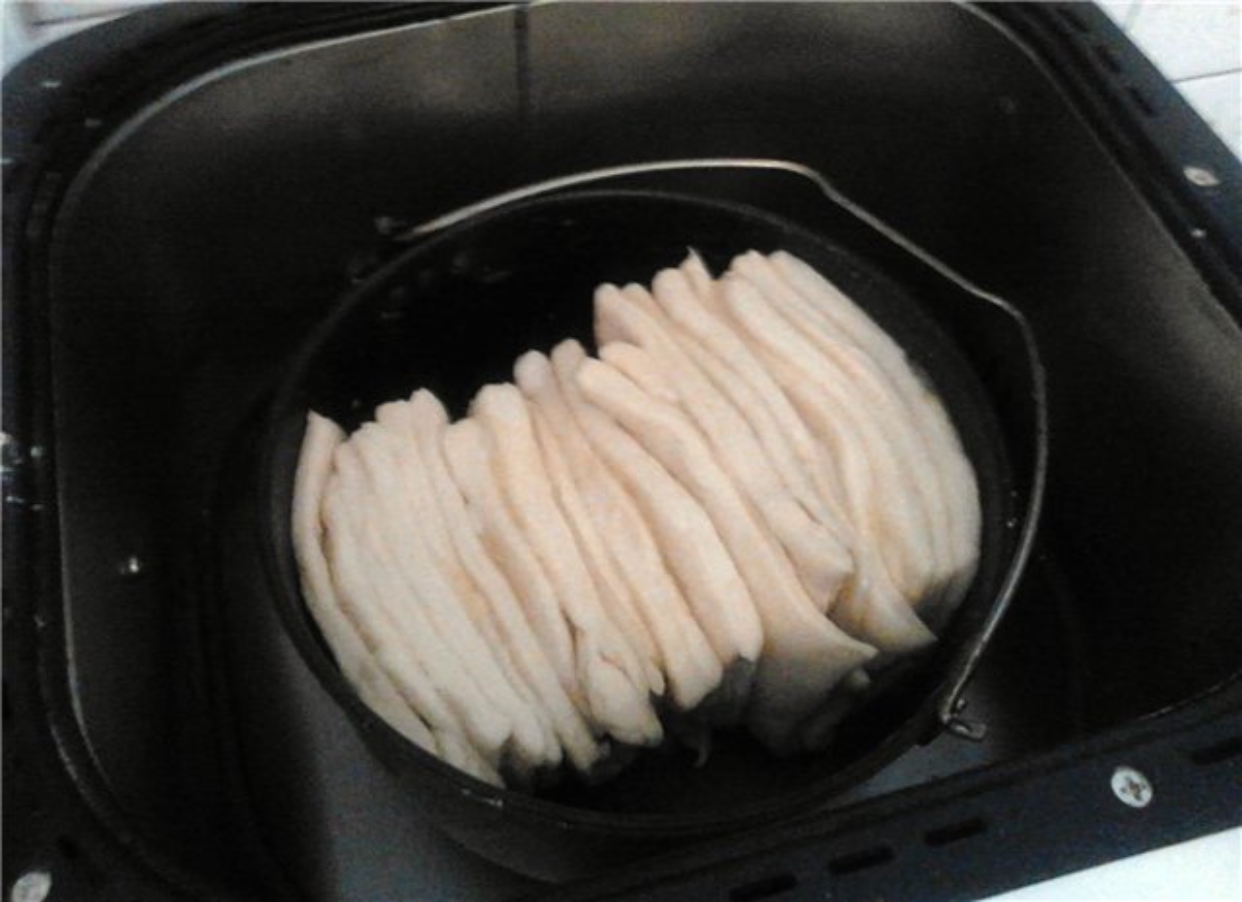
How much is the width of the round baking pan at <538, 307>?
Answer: 17.4 cm.
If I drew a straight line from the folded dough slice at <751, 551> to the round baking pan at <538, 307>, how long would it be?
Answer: 10.5 cm.
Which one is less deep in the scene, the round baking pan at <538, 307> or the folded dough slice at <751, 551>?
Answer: The folded dough slice.
